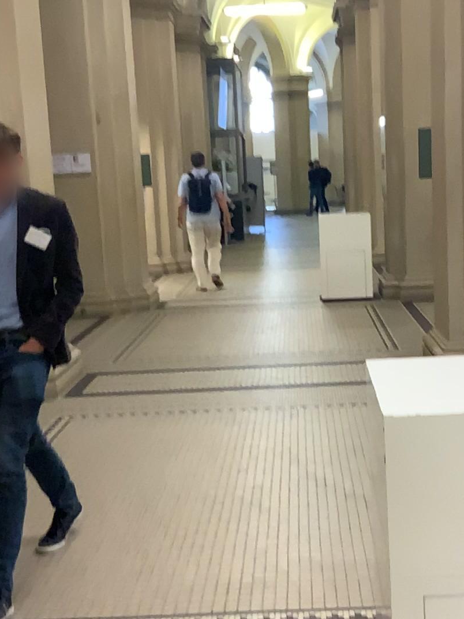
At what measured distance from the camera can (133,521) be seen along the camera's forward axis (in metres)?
4.11

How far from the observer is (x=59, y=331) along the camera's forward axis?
11.7ft

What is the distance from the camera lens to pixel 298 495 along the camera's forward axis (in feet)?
14.1

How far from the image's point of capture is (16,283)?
11.5 feet

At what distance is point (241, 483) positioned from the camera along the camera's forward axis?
451cm

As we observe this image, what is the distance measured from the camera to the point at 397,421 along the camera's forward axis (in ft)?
6.71
